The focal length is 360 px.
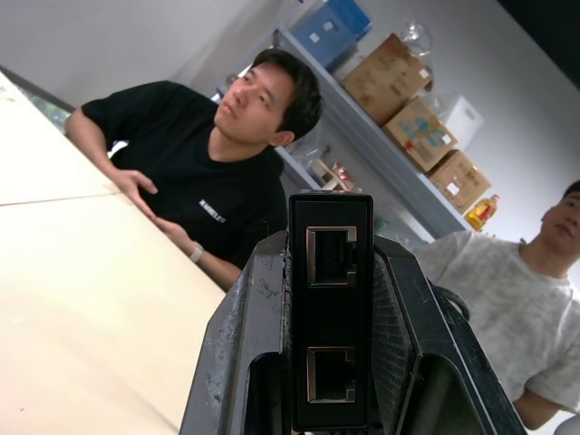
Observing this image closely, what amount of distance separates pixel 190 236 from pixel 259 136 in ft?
0.98

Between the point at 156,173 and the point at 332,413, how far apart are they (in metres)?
0.89

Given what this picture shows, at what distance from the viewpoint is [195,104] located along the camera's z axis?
3.202ft

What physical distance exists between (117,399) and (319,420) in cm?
24.8

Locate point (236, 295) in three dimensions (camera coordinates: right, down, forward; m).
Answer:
(-0.011, 0.015, 0.071)

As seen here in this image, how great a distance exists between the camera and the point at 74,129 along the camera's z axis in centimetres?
83.5

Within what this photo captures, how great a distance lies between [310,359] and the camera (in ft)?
0.27

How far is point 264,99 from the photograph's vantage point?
85.6 cm

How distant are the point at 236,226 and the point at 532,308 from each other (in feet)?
2.72

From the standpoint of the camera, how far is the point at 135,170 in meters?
0.89

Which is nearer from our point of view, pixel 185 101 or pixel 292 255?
pixel 292 255

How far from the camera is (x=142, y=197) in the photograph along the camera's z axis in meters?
0.88

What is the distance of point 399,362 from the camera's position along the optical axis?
0.211 ft

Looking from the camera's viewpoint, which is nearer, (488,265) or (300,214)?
(300,214)

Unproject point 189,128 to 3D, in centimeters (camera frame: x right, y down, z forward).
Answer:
(-26.3, -23.7, 94.2)

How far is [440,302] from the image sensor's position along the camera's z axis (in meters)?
0.07

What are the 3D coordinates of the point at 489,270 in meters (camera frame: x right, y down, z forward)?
(0.582, 0.153, 1.040)

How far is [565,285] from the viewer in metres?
0.96

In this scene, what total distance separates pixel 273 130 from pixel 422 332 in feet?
2.87

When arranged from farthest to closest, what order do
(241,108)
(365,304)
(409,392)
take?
(241,108)
(365,304)
(409,392)

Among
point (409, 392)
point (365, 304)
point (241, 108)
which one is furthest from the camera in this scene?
point (241, 108)

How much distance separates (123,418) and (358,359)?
0.825 ft

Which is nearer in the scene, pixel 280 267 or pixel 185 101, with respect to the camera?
pixel 280 267
